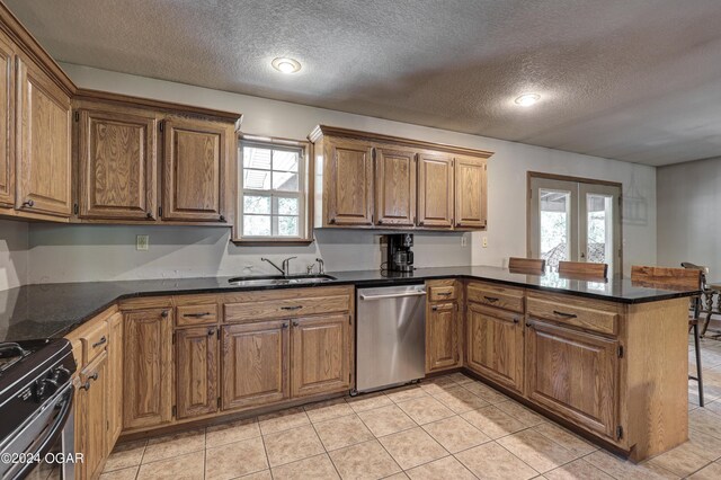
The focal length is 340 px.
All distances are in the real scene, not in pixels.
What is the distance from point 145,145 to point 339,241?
1.71 meters

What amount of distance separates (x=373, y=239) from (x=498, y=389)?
1707 mm

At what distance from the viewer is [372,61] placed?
2.37 m

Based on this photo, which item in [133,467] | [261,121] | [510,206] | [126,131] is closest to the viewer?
[133,467]

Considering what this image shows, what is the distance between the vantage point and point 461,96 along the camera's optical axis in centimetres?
295

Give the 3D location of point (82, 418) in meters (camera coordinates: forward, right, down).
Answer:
(1.46, -1.20, 0.77)

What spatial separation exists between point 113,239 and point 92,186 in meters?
0.49

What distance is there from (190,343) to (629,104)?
13.5ft

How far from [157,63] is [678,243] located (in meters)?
7.16

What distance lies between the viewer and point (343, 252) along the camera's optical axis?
3.27 meters

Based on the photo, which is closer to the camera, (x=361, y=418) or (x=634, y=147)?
(x=361, y=418)

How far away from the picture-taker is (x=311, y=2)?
1.79m

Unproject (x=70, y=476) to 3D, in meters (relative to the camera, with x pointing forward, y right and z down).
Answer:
(1.25, -1.07, 0.87)

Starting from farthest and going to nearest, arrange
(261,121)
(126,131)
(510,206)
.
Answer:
(510,206) > (261,121) > (126,131)

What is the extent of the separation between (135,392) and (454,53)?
294cm

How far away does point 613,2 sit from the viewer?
1.75 metres

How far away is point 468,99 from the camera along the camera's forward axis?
119 inches

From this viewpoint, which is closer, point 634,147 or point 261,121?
point 261,121

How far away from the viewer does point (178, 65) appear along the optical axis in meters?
2.45

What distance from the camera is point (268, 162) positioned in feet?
9.96

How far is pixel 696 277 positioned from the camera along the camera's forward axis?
2285 millimetres

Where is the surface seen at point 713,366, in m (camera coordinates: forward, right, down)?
(3.24, 3.39, 1.22)

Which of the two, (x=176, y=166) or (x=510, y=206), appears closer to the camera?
(x=176, y=166)
